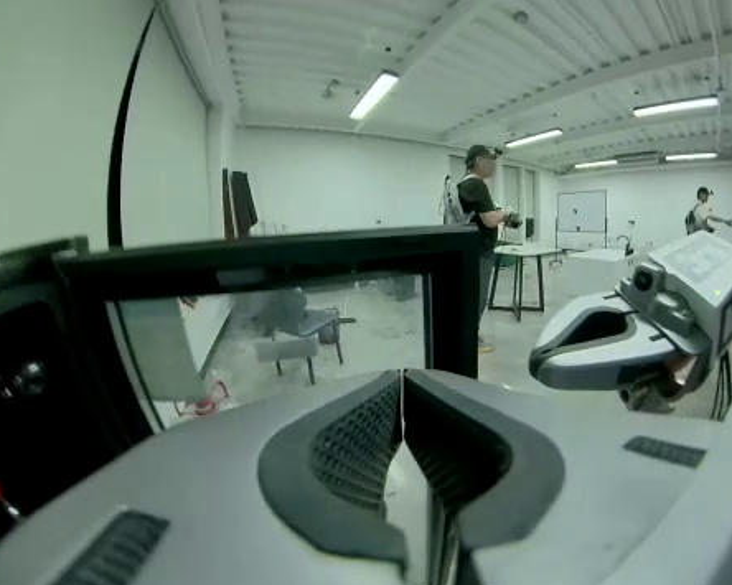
Checking the point at column 450, row 23 against the point at column 294, row 46, the one with less depth is the point at column 450, row 23.
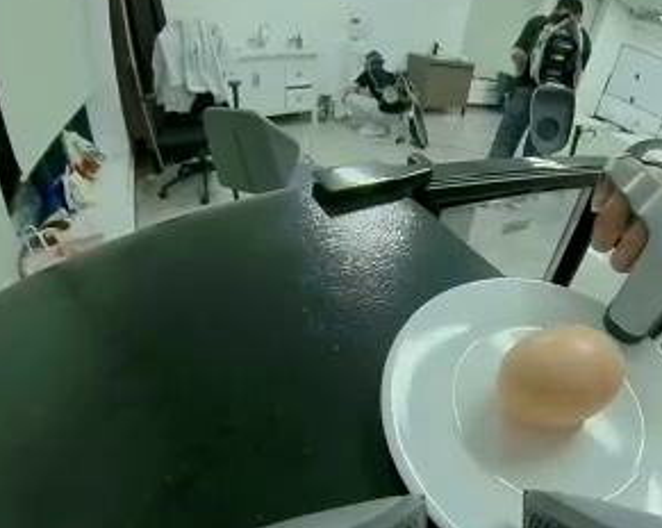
Checking the point at column 549, row 165 against the point at column 640, row 242, the one with less depth is the point at column 640, row 242.
